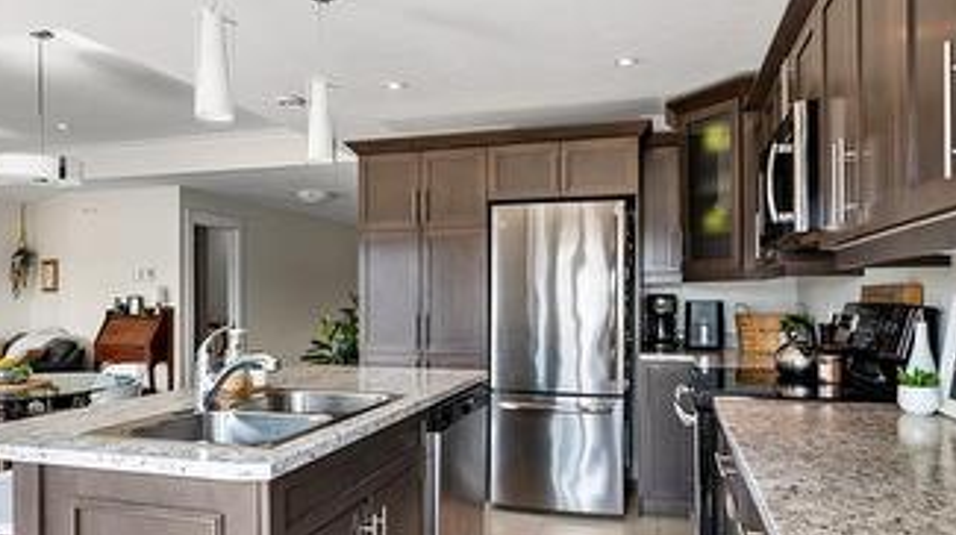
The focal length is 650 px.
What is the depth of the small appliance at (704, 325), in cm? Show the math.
Endpoints: (704, 299), (704, 352)
Actual span ≈ 35.7 cm
Apparent span = 352 − 299 = 53 px
Depth = focal length × actual span / apparent span = 650 × 35.7 / 53 = 437.8 cm
